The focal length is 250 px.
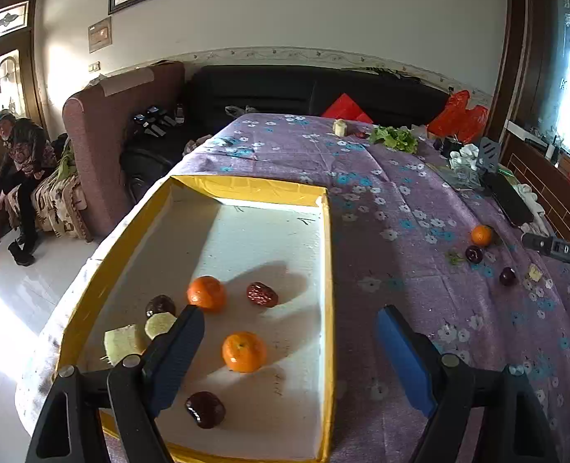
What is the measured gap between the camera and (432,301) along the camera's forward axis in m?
0.25

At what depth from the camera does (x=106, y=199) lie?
1.12 m

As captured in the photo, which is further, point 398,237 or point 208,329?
point 398,237

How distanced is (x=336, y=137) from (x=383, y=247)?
38.8 cm

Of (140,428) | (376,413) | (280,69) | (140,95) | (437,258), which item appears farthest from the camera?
(280,69)

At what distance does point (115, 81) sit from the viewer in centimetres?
90.8

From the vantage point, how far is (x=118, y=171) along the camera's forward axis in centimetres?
114.3

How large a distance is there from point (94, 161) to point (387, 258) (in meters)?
1.32

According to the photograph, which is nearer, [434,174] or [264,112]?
[434,174]

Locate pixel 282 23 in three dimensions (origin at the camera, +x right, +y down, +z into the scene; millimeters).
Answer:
(-29, -1385, 1271)

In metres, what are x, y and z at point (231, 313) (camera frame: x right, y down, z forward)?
(-0.051, 0.077, 0.228)

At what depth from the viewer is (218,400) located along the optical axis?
0.15 meters

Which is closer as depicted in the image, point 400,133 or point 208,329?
point 208,329

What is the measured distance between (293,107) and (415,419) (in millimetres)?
1549

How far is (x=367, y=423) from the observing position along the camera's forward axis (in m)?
0.15

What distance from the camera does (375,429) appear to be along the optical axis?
0.482 ft

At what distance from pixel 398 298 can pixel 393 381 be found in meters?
0.10

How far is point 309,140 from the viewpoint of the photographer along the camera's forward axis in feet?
1.87

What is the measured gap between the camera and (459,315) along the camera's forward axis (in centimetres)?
22.9

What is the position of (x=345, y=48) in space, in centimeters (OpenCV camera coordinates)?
(39.2, -121.7, 132.7)

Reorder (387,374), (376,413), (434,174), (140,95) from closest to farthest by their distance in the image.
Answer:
1. (376,413)
2. (387,374)
3. (434,174)
4. (140,95)

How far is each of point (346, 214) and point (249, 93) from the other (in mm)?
1367

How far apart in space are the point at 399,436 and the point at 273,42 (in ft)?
6.23
